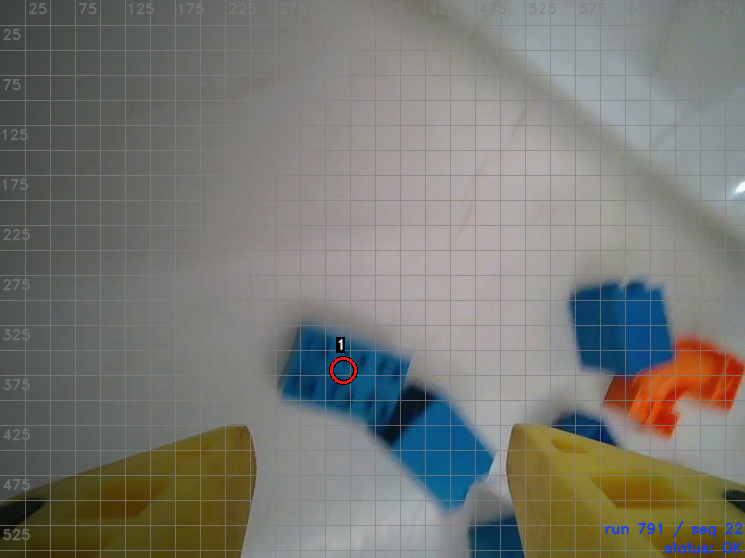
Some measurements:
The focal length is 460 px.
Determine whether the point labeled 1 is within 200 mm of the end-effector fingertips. yes
